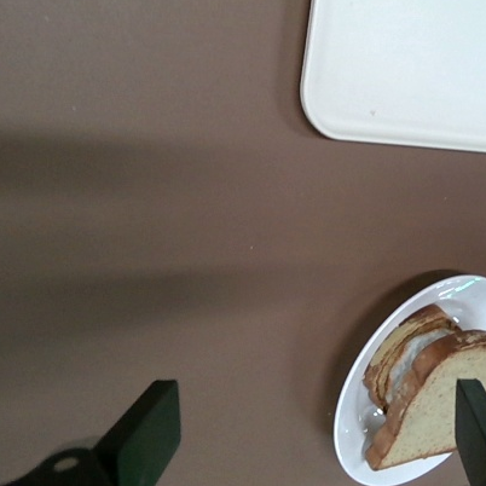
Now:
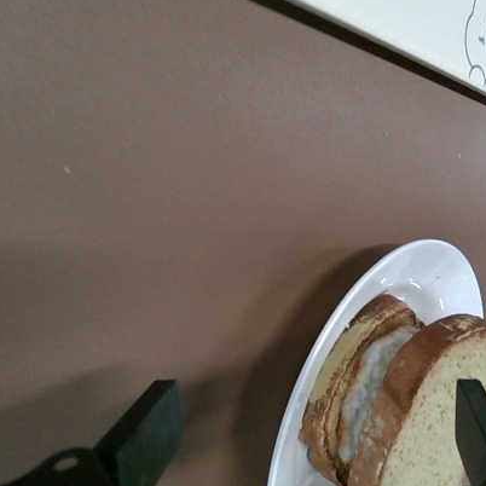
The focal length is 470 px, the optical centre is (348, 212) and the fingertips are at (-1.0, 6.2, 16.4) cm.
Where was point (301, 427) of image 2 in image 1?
[363, 378]
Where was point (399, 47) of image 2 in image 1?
[456, 146]
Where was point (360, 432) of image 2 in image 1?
[396, 389]
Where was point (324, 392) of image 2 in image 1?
[379, 361]
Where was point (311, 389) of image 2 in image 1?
[370, 359]
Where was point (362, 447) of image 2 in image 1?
[395, 398]
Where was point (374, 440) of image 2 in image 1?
[401, 396]
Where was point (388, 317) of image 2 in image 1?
[428, 322]
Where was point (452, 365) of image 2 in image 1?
[459, 363]
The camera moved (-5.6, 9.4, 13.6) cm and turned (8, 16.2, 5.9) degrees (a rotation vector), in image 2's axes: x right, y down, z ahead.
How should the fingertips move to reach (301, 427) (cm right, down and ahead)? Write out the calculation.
In image 1: (363, 378)
Lens distortion: small
With the camera's turn undone = (363, 378) rotated by (-8, -16.2, -5.9) degrees = (247, 467)
Parallax in x = 247 - 301 = -54 px
Pixels from centre = 247 - 348 = -101 px
Depth = (focal length * move right - pixels from centre * move ahead) / parallax = (470 * (-5.6) - (-101) * 13.6) / (-54) = (-2632 - (-1373.6)) / (-54) = -1258.4 / (-54) = 23.3 cm
Right of the camera = (x - centre x) * depth / focal length = (301 - 348) * 23.3 / 470 = -2.3 cm
Down from the camera = (y - centre y) * depth / focal length = (427 - 212) * 23.3 / 470 = 10.7 cm
Offset = (right, down, depth) - fingertips = (-2.3, 10.7, 23.3) - (-1.0, 6.2, 16.4) = (-1.3, 4.5, 6.9) cm
Between the fingers? no
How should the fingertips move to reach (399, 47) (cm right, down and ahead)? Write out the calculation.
In image 1: (456, 146)
Lens distortion: small
With the camera's turn undone = (456, 146) rotated by (-8, -16.2, -5.9) degrees = (317, 209)
Parallax in y = 209 - 47 = 162 px
Pixels from centre = 209 - 212 = -3 px
Depth = (focal length * move down - pixels from centre * move ahead) / parallax = (470 * 9.4 - (-3) * 13.6) / 162 = (4418 - (-40.8)) / 162 = 4458.8 / 162 = 27.5 cm
Right of the camera = (x - centre x) * depth / focal length = (399 - 348) * 27.5 / 470 = 3.0 cm
Down from the camera = (y - centre y) * depth / focal length = (47 - 212) * 27.5 / 470 = -9.7 cm
Offset = (right, down, depth) - fingertips = (3.0, -9.7, 27.5) - (-1.0, 6.2, 16.4) = (4.0, -15.9, 11.1) cm
Between the fingers? no
